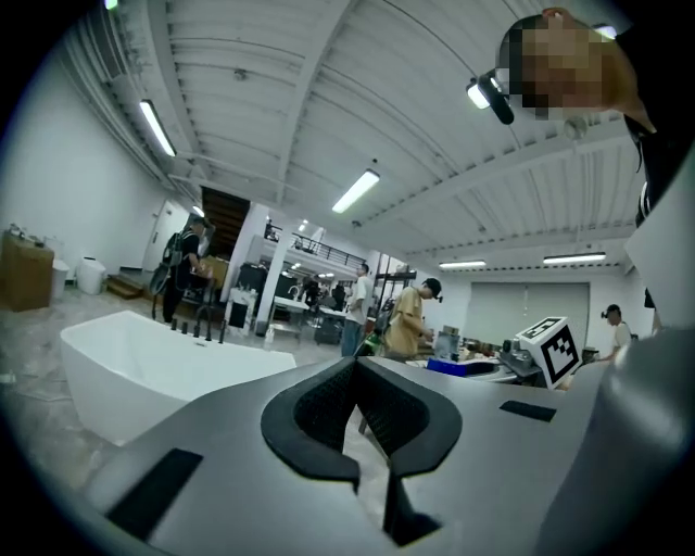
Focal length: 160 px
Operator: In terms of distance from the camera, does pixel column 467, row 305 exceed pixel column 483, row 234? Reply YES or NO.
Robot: YES.
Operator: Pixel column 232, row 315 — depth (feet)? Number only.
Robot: 7.9
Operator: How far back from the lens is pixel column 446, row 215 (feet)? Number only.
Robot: 8.2
